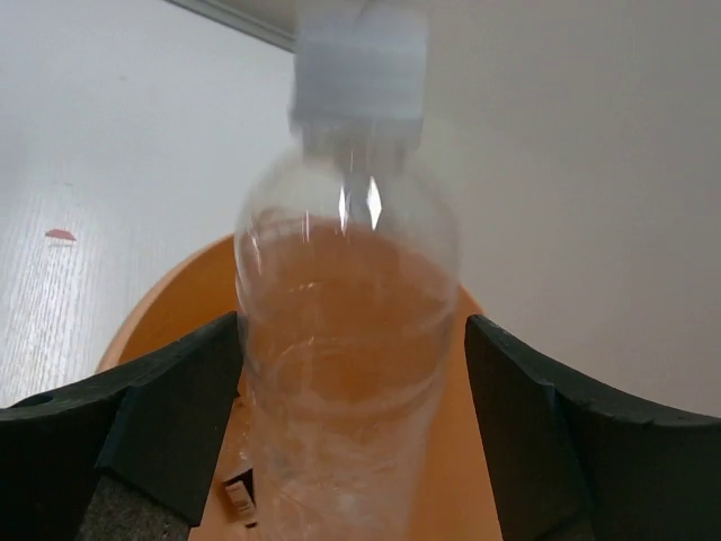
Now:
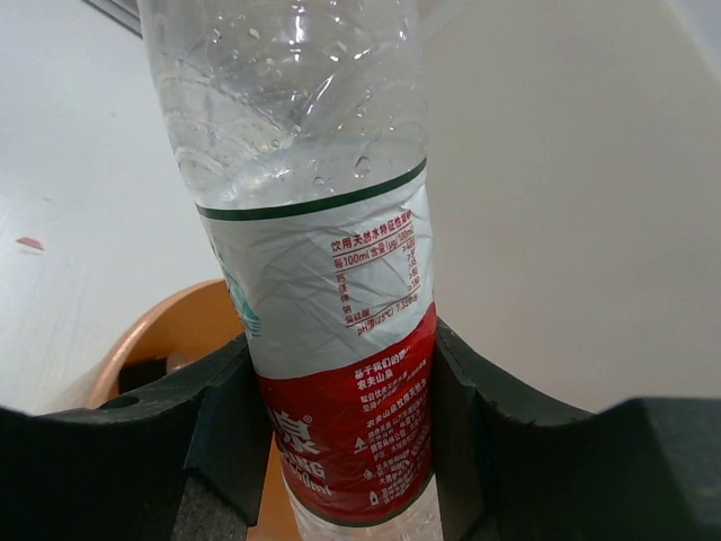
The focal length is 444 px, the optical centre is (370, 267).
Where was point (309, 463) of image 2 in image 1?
moved
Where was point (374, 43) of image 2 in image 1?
moved
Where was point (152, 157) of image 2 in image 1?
[174, 122]
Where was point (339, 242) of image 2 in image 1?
moved
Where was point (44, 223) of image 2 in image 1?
[71, 211]
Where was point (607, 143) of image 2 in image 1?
out of view
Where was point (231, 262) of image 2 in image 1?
moved
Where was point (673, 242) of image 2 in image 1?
out of view
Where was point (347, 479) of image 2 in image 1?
moved
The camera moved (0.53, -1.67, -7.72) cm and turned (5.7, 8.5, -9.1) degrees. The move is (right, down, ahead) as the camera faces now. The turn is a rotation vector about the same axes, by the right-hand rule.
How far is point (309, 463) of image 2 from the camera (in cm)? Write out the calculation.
In image 1: it moved, so can't triangulate
Depth by eye ~ 11.1 cm
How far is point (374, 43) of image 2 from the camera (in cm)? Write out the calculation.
In image 1: it moved, so can't triangulate
Depth by eye ~ 9.0 cm
